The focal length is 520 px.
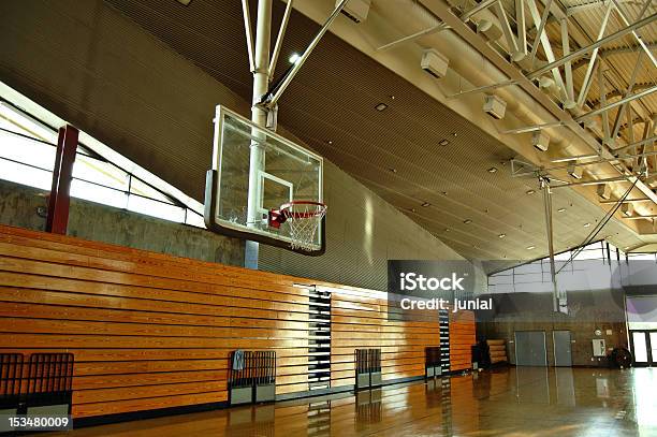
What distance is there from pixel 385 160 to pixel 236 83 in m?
4.00

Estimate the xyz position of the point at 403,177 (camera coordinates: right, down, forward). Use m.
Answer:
(1.80, -0.98, 12.43)

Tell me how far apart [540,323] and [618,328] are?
9.83 feet

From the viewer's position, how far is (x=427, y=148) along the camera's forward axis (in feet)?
35.3

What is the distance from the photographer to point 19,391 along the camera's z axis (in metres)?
5.63

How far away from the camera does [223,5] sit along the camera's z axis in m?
6.98

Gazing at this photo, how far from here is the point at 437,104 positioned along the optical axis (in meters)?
9.07

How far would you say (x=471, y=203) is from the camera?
1436 centimetres

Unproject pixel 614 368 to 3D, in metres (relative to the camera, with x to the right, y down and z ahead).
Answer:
(11.18, 5.88, 20.19)

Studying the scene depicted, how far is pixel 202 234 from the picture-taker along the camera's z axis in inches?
347

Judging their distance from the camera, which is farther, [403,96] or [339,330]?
[339,330]

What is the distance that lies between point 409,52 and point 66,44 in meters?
5.06

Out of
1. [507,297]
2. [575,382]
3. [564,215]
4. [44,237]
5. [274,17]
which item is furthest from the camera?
[507,297]

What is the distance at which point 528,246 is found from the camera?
20.1 m

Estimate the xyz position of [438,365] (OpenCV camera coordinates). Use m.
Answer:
(3.52, 4.70, 16.50)

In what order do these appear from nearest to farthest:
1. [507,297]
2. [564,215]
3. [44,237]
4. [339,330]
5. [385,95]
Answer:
[44,237] < [385,95] < [339,330] < [564,215] < [507,297]

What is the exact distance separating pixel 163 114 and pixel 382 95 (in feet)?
11.8

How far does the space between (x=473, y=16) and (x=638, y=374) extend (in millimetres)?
15060

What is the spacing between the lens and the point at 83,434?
18.8 feet

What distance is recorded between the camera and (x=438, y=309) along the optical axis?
17719mm

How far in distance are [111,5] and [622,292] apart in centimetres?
2213

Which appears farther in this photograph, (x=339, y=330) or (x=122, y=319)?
(x=339, y=330)

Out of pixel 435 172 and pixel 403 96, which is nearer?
pixel 403 96
